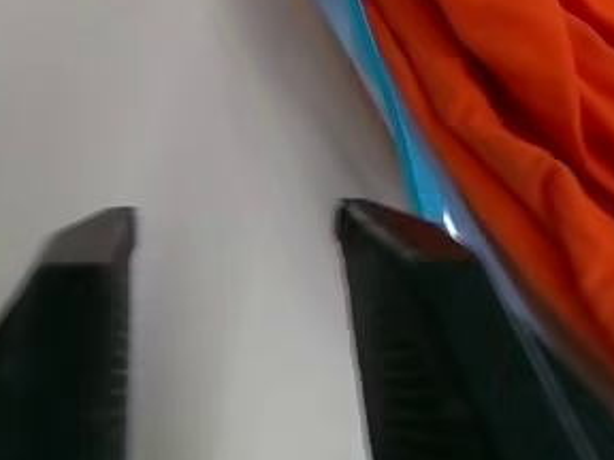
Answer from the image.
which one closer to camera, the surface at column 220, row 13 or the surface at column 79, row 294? the surface at column 79, row 294
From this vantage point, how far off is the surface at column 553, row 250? 0.164 metres
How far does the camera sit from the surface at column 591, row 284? 0.155 metres
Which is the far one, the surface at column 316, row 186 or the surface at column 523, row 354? the surface at column 316, row 186
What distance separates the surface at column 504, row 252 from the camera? 0.168 metres
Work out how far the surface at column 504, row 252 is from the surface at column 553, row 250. 0.009 metres
